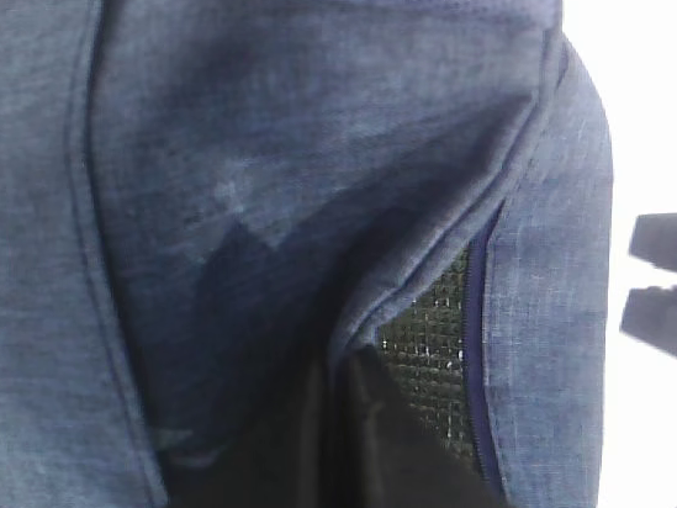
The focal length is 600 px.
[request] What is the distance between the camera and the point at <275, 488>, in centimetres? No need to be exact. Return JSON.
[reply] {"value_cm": 7}
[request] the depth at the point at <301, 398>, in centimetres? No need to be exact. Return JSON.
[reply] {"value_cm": 10}
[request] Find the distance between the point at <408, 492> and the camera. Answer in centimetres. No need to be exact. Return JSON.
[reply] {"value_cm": 7}
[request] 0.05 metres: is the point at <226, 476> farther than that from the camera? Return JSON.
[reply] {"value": true}
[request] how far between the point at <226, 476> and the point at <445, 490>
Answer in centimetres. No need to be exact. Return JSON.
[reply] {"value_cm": 3}
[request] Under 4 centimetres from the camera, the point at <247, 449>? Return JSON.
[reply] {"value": false}
